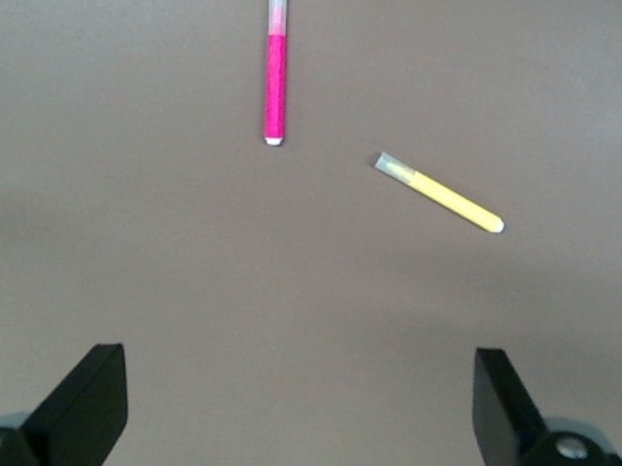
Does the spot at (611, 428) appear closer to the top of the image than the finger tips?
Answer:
No.
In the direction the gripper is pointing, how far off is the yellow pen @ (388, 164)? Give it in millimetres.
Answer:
385 millimetres along the approach axis.
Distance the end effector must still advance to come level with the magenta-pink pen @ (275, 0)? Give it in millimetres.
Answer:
381 millimetres more.
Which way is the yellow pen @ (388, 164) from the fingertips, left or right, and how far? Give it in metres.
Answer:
0.054 metres to the right, more or less.
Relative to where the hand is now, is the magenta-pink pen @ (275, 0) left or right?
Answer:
Left for the magenta-pink pen @ (275, 0).
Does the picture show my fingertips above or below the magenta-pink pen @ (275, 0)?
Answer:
In the picture, the fingertips are below the magenta-pink pen @ (275, 0).
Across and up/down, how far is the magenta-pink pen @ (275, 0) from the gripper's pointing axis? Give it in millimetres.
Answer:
Move the gripper 48 millimetres to the left and 147 millimetres up.
